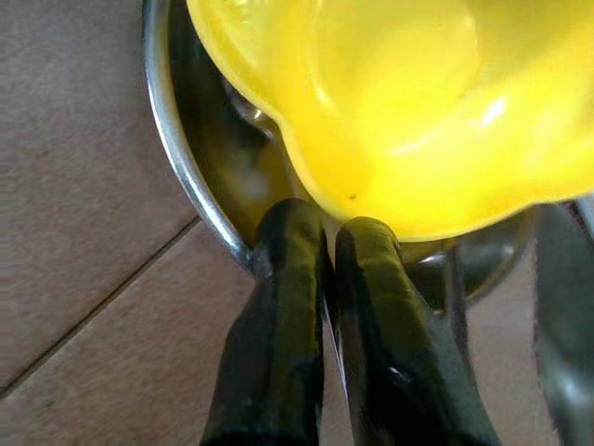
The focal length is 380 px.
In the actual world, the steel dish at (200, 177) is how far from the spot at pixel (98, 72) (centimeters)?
My estimate is 5.1 cm.
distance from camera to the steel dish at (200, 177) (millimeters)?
That's 110 mm.
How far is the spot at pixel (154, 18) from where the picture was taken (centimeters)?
Approximately 10.4 cm.
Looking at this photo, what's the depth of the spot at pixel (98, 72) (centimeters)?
It's 12.0 cm away.
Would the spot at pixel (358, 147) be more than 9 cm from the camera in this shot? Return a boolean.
True
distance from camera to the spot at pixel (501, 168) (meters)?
It's roughly 0.139 m from the lens.
